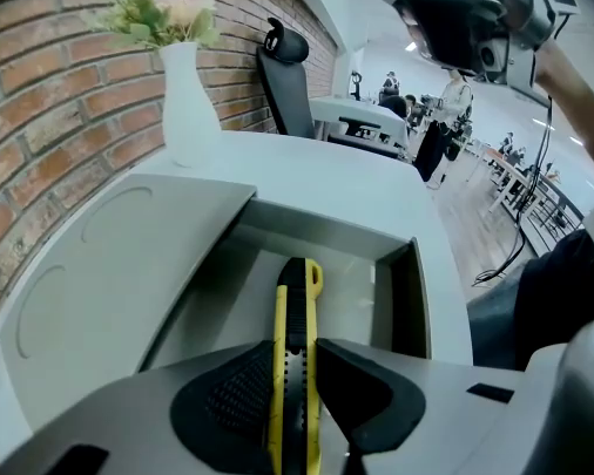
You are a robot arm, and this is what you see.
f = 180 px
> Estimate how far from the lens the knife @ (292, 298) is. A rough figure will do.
around 4 in
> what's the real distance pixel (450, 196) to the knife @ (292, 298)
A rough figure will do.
around 129 in
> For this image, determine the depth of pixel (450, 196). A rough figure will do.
around 89 in
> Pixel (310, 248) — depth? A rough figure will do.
around 7 in
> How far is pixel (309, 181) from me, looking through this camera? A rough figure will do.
around 10 in
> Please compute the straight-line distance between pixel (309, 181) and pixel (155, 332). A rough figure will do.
around 10 in
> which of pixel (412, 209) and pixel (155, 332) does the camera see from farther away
pixel (412, 209)
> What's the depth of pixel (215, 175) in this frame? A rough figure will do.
around 10 in
